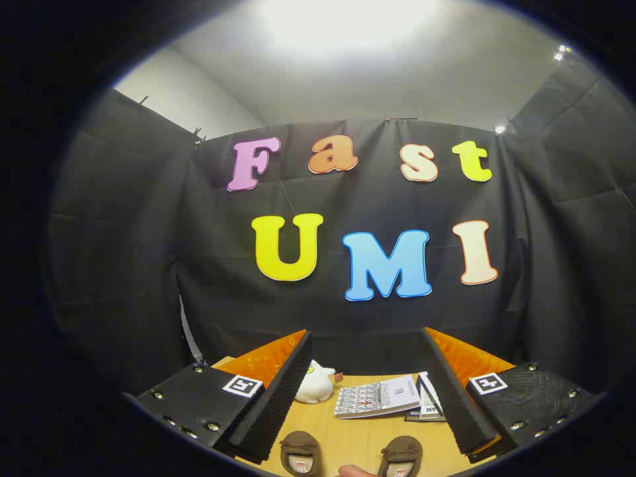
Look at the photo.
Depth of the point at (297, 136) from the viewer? about 42 in
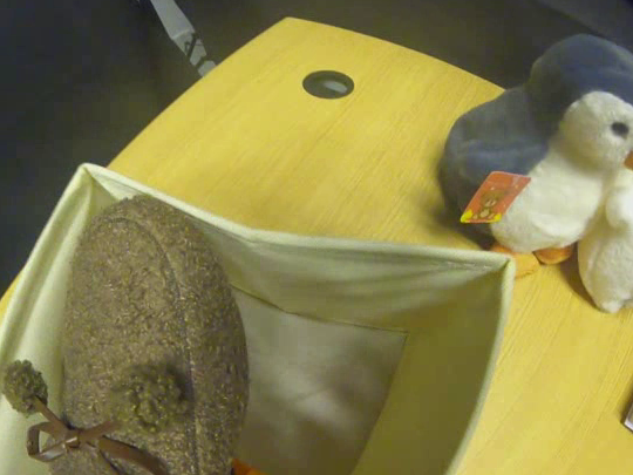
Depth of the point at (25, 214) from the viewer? about 24 in
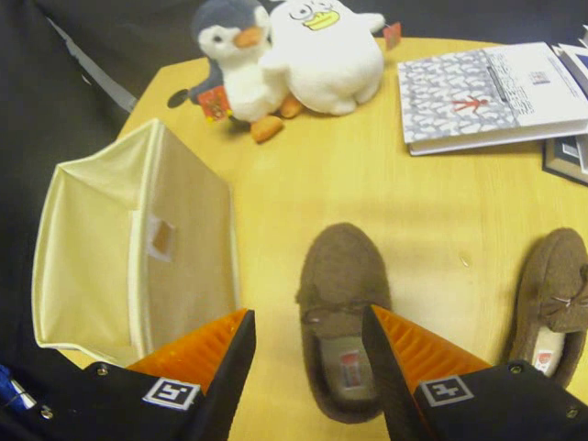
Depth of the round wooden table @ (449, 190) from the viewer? about 13 in
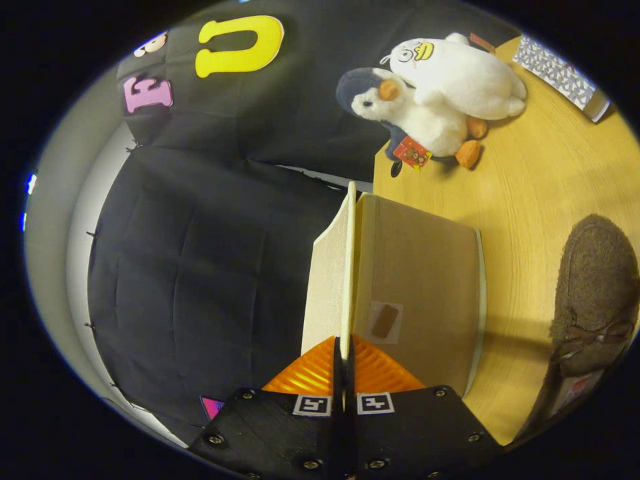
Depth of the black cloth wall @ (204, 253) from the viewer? about 34 in
